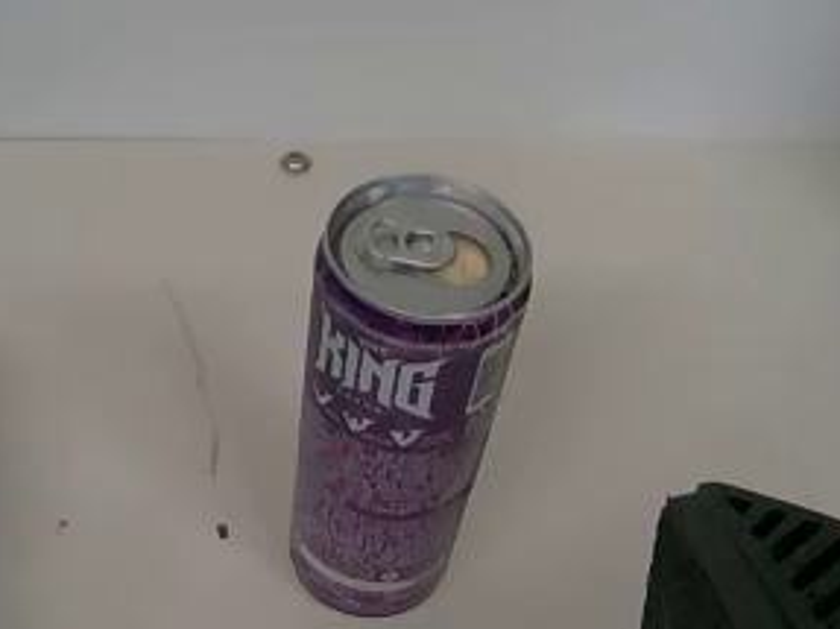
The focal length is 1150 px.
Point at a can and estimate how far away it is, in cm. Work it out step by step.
Location: (420, 264)
Edge pixels: (305, 372), (493, 419)
Size in pixels = √((493 − 305)² + (419 − 372)²) = 194 px
Real size ≈ 5.3 cm
Distance = focal length × real size / size in pixels = 1150 × 5.3 / 194 = 31.4 cm
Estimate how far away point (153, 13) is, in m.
0.494
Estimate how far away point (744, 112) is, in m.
0.559
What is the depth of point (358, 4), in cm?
49.7
